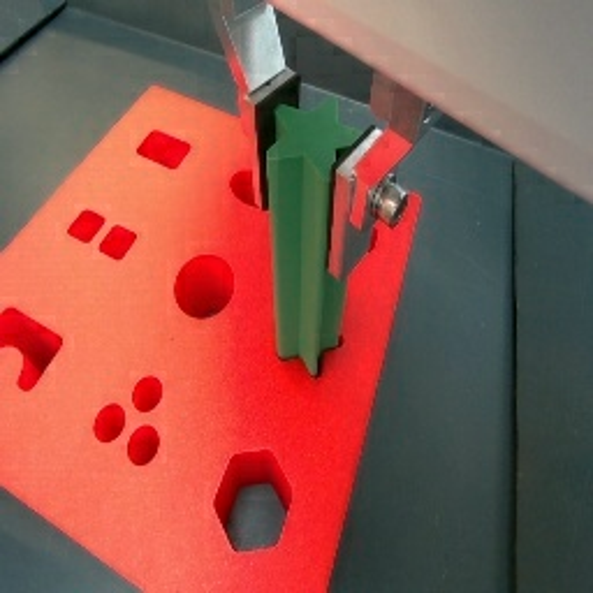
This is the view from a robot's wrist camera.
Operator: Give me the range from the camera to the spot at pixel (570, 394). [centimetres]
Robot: 24.7 centimetres
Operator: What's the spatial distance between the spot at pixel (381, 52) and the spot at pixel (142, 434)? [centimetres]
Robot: 16.7 centimetres
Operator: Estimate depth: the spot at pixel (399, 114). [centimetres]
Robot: 9.8 centimetres
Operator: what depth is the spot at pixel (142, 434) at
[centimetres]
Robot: 18.1 centimetres
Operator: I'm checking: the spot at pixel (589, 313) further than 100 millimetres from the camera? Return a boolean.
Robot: true
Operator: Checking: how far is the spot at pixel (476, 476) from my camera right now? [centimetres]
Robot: 22.7 centimetres
